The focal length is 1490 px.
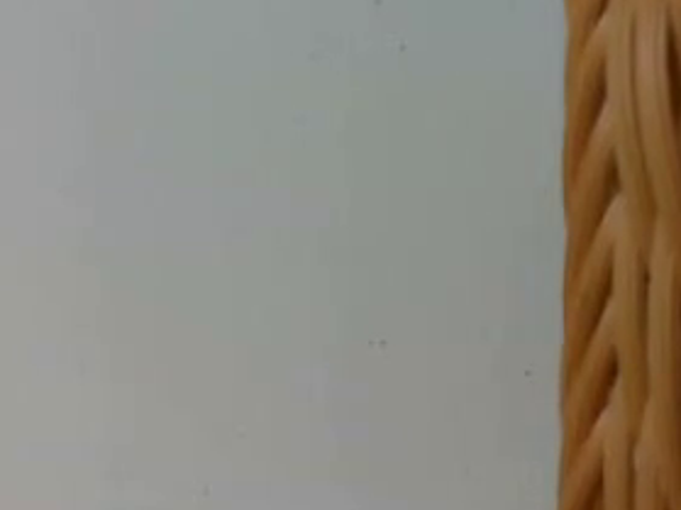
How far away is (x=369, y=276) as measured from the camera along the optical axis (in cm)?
26.3

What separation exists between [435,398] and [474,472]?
1.5 centimetres

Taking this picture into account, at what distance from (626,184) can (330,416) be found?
0.459ft

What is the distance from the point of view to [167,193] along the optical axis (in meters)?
0.247

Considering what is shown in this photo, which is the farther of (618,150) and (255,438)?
(255,438)

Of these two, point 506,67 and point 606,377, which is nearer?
point 606,377

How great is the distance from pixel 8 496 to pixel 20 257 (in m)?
0.037

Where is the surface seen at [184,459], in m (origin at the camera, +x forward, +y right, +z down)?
(0.247, -0.026, 0.034)

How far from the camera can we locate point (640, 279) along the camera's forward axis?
0.126 m

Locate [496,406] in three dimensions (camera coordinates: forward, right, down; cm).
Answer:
(27.0, 2.8, 2.7)

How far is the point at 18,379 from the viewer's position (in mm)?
236

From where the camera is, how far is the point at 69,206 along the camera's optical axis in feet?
0.787

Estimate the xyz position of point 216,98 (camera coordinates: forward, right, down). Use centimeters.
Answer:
(24.9, -2.1, -2.6)

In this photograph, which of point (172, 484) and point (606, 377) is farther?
point (172, 484)

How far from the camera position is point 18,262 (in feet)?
0.776

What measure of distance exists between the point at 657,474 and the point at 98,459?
0.134 m

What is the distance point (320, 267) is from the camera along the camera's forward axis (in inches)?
10.19

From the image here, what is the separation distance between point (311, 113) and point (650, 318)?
0.141 metres

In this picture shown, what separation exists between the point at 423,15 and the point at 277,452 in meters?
0.082

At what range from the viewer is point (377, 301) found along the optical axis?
0.263 m

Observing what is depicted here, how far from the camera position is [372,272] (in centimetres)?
26.3
